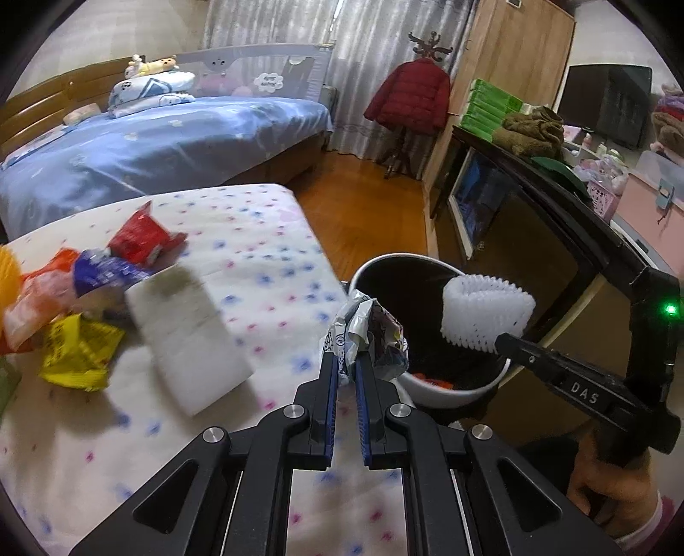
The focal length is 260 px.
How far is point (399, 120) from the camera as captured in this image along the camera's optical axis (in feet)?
6.447

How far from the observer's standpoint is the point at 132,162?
41.9 centimetres

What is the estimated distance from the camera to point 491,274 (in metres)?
0.586

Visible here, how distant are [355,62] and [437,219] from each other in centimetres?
187.1

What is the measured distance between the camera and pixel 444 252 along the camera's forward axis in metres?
1.060

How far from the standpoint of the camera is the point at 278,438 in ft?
0.202

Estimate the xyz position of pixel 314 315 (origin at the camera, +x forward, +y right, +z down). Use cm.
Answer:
(23.9, -2.7, 2.3)

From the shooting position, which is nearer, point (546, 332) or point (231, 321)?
point (231, 321)

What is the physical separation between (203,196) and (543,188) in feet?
2.022

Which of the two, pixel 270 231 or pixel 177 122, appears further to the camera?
pixel 177 122

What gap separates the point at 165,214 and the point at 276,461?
36.8 cm

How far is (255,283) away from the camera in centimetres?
25.0

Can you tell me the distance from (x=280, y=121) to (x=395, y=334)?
1235 mm

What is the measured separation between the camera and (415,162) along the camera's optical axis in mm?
2333

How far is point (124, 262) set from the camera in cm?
18.3

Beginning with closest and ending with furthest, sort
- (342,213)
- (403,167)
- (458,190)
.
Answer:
(458,190), (342,213), (403,167)

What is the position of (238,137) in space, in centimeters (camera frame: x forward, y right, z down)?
(76.4, -36.2, -52.1)
